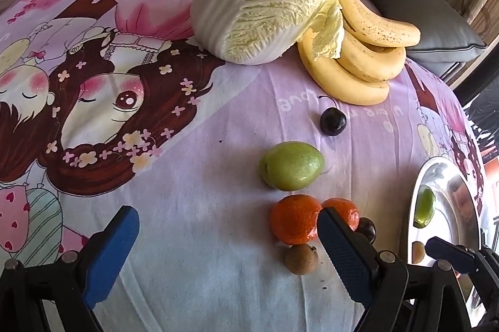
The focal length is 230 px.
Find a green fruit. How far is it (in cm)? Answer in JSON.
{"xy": [291, 165], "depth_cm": 16.4}
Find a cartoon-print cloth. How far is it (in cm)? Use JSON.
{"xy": [88, 102], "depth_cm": 18.7}
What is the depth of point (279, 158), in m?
0.166
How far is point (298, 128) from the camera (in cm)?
21.4
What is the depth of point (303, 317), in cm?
13.8
